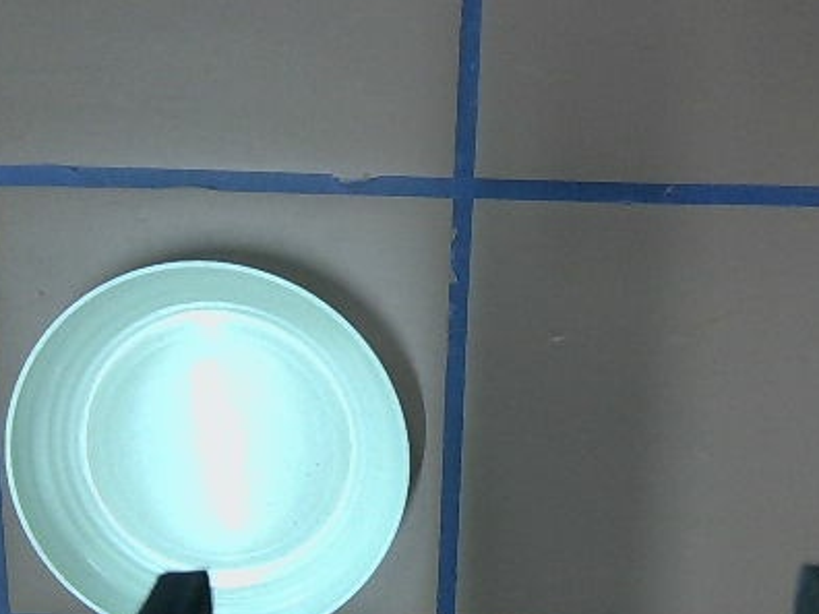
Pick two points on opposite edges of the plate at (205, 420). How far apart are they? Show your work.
True size ≈ 19.6 cm
Opposite edges: (11, 408), (406, 493)
Size in pixels = √((406 - 11)² + (493 - 408)²) = 404 px
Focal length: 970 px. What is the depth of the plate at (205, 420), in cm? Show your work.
Distance = focal length × true size / size in pixels = 970 × 19.6 / 404 = 47.1 cm
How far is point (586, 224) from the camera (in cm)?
47.2
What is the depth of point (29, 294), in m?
0.480
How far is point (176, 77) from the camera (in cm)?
45.6
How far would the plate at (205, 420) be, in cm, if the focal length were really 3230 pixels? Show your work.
Distance = focal length × true size / size in pixels = 3230 × 19.6 / 404 = 156.7 cm
